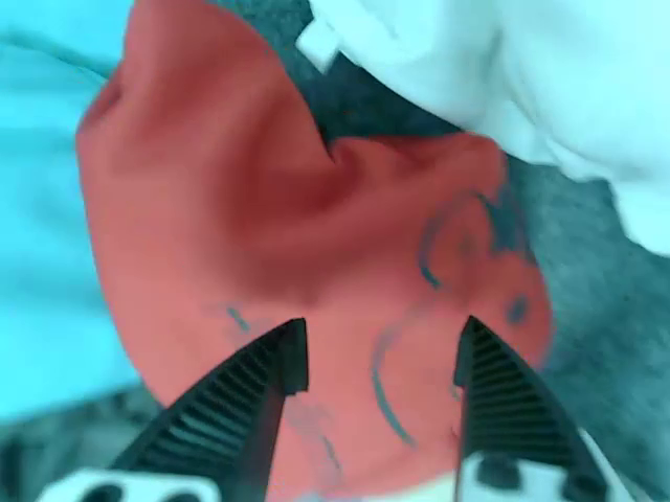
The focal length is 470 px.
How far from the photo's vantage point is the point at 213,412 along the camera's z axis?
93 millimetres

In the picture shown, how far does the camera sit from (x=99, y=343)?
0.496 feet

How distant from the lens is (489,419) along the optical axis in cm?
9.1

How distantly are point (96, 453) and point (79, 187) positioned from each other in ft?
0.30

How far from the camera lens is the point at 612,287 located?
201mm

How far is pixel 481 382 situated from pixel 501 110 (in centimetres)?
11.7

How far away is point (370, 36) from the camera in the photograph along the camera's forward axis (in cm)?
16.8

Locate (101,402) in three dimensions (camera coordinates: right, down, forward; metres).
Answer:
(-0.079, 0.051, 0.162)

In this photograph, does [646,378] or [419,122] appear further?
[646,378]

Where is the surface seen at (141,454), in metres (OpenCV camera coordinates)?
(-0.033, 0.035, 0.082)

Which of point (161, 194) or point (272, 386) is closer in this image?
point (272, 386)

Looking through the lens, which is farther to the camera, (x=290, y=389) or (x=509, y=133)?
(x=509, y=133)

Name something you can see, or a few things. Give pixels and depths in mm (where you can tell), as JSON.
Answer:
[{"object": "light-blue cloth", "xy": [47, 208], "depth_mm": 148}, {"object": "crumpled red shirt", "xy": [314, 229]}]

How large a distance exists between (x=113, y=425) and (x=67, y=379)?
29 mm

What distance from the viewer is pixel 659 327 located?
0.20 metres

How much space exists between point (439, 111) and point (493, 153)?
0.084 ft

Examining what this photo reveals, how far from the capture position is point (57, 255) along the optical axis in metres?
0.15

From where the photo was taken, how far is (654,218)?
0.18 meters
